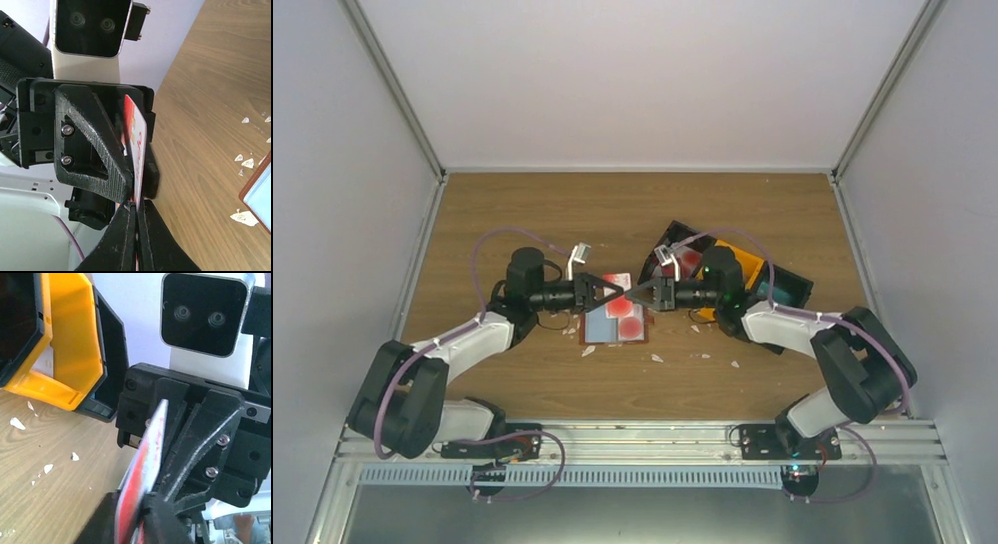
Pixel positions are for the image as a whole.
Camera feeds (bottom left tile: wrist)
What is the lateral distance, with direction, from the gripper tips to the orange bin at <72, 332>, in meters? Left by 0.080 meters
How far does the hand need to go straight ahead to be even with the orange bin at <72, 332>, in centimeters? About 31.3 centimeters
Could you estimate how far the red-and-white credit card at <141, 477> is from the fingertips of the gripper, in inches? About 0.8 inches
